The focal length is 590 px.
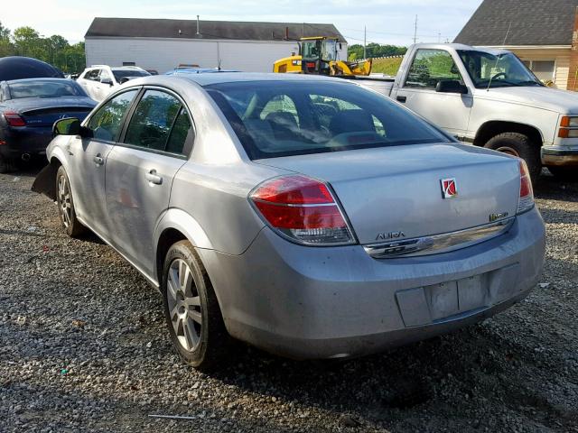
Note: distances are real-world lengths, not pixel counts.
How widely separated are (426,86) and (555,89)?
1771mm

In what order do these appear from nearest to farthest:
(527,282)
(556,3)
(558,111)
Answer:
1. (527,282)
2. (558,111)
3. (556,3)

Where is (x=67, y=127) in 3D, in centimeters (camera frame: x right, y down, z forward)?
(-178, -71, 474)

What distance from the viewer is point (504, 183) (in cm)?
301

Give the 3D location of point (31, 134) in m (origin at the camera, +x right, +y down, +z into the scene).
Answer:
(-3.92, -1.24, 8.98)

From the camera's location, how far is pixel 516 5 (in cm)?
3147

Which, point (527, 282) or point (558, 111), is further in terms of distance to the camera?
point (558, 111)

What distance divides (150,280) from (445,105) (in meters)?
5.79

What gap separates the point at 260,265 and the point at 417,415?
1.09 meters

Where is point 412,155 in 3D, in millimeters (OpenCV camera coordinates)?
(634, -314, 3041)

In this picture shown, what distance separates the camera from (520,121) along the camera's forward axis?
7.48m

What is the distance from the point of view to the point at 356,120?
142 inches

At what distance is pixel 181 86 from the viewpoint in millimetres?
3656

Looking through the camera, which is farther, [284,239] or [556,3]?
[556,3]

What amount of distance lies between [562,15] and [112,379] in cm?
3202

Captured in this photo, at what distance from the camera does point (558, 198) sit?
7.75 m

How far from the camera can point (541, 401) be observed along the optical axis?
2.99m

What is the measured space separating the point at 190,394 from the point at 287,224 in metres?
1.14

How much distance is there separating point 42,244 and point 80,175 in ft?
3.95

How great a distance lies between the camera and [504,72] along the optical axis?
27.3 feet

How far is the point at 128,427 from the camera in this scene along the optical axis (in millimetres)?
2797

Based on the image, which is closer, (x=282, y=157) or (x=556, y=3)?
(x=282, y=157)

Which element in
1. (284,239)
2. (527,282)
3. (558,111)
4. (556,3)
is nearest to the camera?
(284,239)
